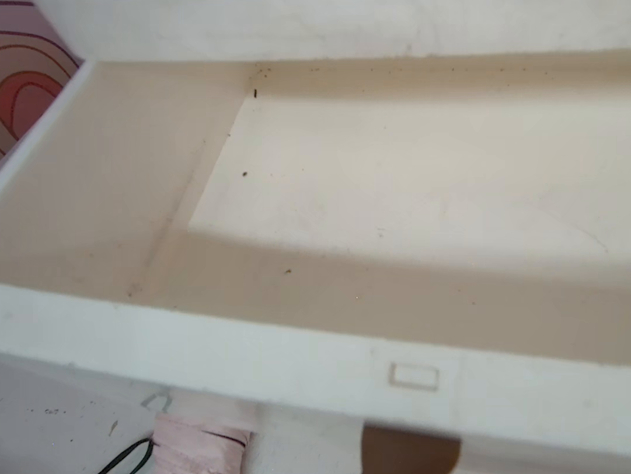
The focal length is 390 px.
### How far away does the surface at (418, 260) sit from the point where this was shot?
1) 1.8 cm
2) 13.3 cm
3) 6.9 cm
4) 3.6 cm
2

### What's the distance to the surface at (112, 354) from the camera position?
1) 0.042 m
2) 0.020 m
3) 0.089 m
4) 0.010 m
3

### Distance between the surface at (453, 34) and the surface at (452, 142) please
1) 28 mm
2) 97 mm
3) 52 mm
3

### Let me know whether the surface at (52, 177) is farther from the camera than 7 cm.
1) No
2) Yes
2

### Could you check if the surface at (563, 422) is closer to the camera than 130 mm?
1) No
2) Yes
2

